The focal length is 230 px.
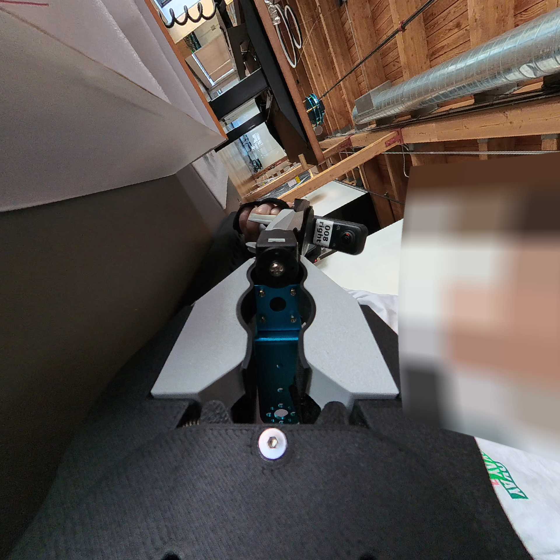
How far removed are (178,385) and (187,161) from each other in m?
0.296

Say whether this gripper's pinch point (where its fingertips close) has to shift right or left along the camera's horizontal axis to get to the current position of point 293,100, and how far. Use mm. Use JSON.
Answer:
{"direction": "right", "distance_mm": 51}

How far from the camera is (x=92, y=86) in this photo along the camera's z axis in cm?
6.8

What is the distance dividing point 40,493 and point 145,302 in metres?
0.100

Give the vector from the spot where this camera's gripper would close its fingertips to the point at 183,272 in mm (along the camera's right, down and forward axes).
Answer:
(-90, 8, 68)

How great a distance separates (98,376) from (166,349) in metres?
0.063

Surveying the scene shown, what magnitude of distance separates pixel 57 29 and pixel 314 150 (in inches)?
38.02

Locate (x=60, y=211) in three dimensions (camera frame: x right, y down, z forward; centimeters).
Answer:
(-12.3, -3.8, 13.2)

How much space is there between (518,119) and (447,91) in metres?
0.734

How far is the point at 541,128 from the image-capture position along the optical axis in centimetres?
185.5

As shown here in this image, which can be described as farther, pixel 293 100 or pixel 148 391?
pixel 293 100

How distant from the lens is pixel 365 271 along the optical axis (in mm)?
3700

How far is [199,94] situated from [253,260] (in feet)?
0.919

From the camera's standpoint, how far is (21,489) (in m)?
0.073

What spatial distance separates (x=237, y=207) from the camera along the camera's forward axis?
613 mm

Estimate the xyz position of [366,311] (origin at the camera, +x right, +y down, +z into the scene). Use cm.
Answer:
(3.4, 1.2, 9.1)

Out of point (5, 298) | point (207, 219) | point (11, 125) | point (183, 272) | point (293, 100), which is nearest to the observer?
point (11, 125)

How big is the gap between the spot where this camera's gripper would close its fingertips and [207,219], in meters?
0.242

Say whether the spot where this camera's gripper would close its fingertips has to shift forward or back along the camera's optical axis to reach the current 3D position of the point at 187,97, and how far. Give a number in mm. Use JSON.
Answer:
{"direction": "forward", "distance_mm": 122}

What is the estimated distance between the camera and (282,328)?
118mm

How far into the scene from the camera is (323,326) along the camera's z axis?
0.084 metres

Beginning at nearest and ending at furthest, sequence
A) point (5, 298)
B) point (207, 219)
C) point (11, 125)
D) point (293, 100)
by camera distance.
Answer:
point (11, 125) < point (5, 298) < point (207, 219) < point (293, 100)

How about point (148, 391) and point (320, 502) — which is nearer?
point (320, 502)

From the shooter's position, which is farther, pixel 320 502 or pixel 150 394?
pixel 150 394

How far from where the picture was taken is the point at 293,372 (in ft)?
0.385

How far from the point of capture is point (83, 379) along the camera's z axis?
104 millimetres

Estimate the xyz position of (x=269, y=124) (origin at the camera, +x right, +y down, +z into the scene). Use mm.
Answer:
(-76, -1146, 1727)
